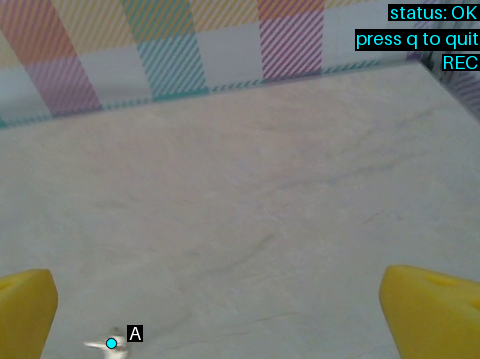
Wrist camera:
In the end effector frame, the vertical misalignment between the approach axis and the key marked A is 16 cm down.
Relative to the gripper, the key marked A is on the left.
